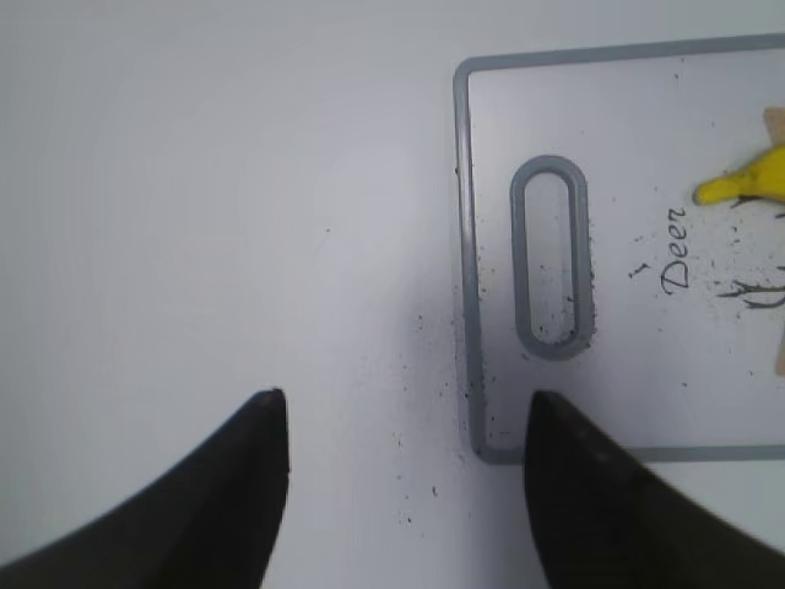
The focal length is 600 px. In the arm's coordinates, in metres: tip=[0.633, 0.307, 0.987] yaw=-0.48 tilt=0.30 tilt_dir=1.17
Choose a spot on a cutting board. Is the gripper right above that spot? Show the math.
Cutting board: at (671, 373)
Going straight down, the gripper lands at: (410, 313)
Offset right in the picture ≈ 0.137 m
Offset up in the picture ≈ -0.029 m
Picture right, in the arm's axes = (cos(yaw), sin(yaw)) = (cos(-0.48), sin(-0.48)) = (0.887, -0.462)
Picture up, in the arm's axes = (-sin(yaw), cos(yaw)) = (0.462, 0.887)
Move = offset right · picture right + offset up · picture up = 0.137 · (0.887, -0.462) + (-0.029) · (0.462, 0.887) = (0.108, -0.089) m
Target = tip + move = (0.633, 0.307) + (0.108, -0.089) = (0.741, 0.218) m
Distance to move = √(0.108² + (-0.089)²) = 0.140 m
Lined up (within 0.02 m)? 0.140 ≥ 0.02, so no
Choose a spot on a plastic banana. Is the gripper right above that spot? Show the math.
Plastic banana: at (762, 178)
Going straight down, the gripper lands at: (410, 313)
Offset right in the picture ≈ 0.169 m
Offset up in the picture ≈ 0.071 m
Picture right, in the arm's axes = (cos(yaw), sin(yaw)) = (cos(-0.48), sin(-0.48)) = (0.887, -0.462)
Picture up, in the arm's axes = (-sin(yaw), cos(yaw)) = (0.462, 0.887)
Move = offset right · picture right + offset up · picture up = 0.169 · (0.887, -0.462) + 0.071 · (0.462, 0.887) = (0.183, -0.015) m
Target = tip + move = (0.633, 0.307) + (0.183, -0.015) = (0.816, 0.292) m
Distance to move = √(0.183² + (-0.015)²) = 0.184 m
Lined up (within 0.02 m)? 0.184 ≥ 0.02, so no
